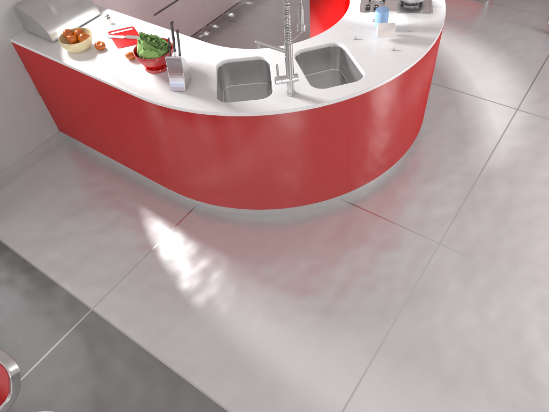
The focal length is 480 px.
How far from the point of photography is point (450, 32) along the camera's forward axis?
4.43 m

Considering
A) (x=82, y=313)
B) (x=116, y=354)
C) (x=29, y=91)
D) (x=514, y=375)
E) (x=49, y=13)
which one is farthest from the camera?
(x=29, y=91)

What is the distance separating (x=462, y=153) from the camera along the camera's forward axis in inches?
134

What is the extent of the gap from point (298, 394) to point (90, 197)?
2.00 meters

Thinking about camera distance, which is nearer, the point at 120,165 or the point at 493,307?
the point at 493,307

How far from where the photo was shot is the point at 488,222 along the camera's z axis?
3.00 meters

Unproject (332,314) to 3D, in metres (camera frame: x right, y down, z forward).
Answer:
(0.33, 0.61, 2.66)

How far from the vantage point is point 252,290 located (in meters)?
2.80

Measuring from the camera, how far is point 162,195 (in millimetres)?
3344

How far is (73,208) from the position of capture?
332 centimetres

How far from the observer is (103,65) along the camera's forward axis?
286cm

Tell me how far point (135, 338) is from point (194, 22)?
10.1 ft

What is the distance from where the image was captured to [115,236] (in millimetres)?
3133

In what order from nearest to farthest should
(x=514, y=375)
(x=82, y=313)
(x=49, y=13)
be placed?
(x=514, y=375)
(x=82, y=313)
(x=49, y=13)

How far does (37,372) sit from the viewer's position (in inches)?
101

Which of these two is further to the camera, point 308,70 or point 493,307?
point 308,70

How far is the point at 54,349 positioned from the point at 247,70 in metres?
1.94

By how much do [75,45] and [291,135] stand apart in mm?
1458

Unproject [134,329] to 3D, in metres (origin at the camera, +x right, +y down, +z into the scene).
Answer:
(-0.79, 0.70, 2.69)

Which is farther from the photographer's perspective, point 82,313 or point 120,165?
point 120,165

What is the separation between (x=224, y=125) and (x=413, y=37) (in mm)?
1256

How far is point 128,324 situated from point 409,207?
74.2 inches

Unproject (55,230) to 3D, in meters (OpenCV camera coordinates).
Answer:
(-1.47, 0.16, 3.20)
